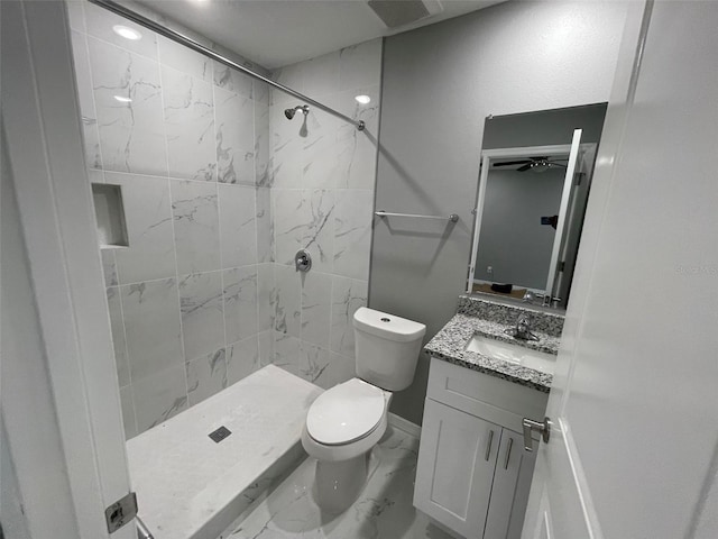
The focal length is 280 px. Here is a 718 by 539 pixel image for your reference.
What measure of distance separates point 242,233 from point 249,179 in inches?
15.3

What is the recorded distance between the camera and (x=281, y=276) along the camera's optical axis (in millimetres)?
2230

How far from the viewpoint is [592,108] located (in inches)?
45.8

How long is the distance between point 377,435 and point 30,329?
134cm

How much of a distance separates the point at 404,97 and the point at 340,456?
183 cm

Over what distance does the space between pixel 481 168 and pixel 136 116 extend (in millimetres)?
1789

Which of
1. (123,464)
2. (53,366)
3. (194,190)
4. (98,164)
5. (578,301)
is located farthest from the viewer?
(194,190)

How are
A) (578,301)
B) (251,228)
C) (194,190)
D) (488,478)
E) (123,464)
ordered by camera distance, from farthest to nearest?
(251,228) > (194,190) > (488,478) > (578,301) > (123,464)

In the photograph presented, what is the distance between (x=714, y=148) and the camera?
0.29m

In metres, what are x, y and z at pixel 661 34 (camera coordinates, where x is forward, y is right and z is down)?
(0.43, 0.46, -0.35)

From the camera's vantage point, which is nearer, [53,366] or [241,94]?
[53,366]

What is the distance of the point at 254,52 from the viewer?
1.79 m

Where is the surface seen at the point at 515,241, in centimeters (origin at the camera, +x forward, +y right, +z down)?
(140, 78, -14)

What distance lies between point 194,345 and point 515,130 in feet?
7.32

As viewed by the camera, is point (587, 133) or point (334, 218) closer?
point (587, 133)

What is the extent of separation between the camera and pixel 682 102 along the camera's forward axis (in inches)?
13.7

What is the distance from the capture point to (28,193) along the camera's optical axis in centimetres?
32

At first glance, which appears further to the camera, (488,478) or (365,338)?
(365,338)

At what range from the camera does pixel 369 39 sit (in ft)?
5.24

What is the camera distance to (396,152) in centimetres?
163

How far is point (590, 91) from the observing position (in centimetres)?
115

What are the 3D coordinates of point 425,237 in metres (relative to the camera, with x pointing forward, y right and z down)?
(1.62, 0.38, -0.18)

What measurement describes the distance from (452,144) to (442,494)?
1626mm
